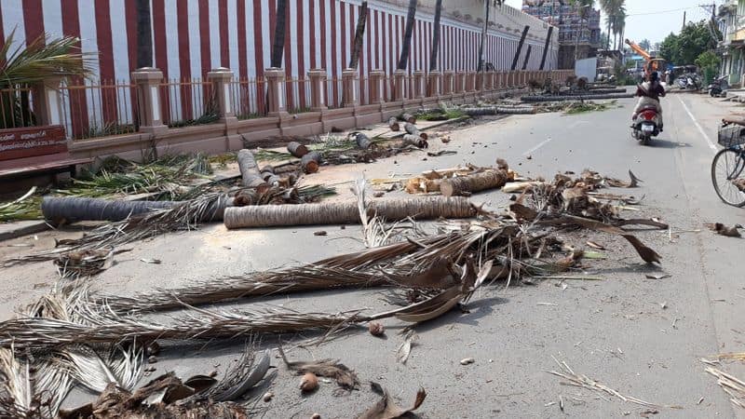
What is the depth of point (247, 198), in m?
8.555
